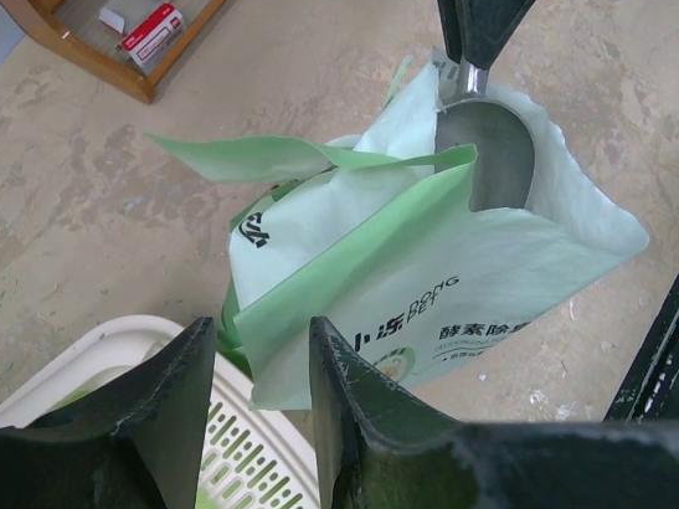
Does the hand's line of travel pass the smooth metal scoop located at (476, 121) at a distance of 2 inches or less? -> Nope
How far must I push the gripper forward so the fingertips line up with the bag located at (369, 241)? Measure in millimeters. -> 28 millimeters ahead.
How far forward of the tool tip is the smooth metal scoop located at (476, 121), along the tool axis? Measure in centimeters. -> 12.5 centimeters more.
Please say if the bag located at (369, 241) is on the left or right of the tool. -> Easy: right.
